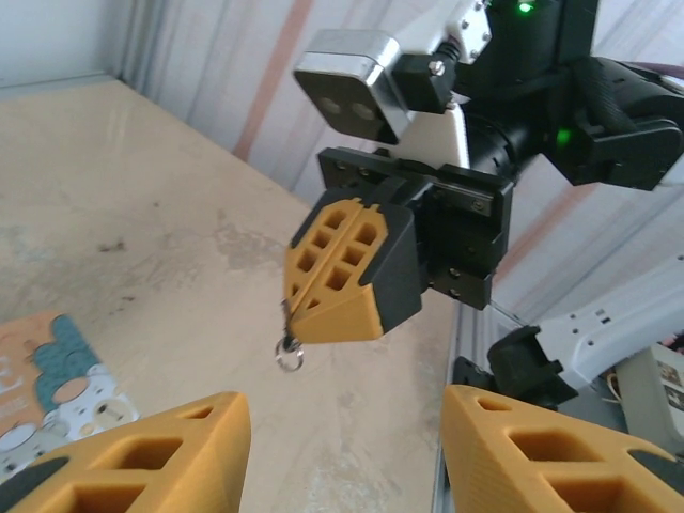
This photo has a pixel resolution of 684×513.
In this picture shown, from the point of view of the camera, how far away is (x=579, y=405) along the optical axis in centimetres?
66.6

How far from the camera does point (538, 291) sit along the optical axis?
759 millimetres

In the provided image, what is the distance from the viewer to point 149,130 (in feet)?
2.148

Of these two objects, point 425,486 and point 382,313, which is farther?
point 425,486

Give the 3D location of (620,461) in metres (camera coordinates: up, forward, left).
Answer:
(-0.030, 0.059, -0.040)

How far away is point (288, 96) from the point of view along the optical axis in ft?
2.373

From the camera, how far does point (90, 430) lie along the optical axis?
25.9 centimetres

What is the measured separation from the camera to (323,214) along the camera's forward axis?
0.652 ft

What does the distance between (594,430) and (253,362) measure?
15.90 inches

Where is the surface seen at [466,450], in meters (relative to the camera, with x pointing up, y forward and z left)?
(-0.035, 0.075, -0.023)

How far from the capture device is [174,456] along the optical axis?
64 mm

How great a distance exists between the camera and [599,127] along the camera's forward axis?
22.7 cm

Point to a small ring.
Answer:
(291,355)

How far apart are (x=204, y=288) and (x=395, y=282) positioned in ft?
1.144

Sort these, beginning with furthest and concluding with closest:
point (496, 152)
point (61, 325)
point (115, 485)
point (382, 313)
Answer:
point (61, 325) → point (496, 152) → point (382, 313) → point (115, 485)

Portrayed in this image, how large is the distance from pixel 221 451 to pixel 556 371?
42.9 cm

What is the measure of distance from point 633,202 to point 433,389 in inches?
17.14

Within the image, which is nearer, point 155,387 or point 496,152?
point 496,152
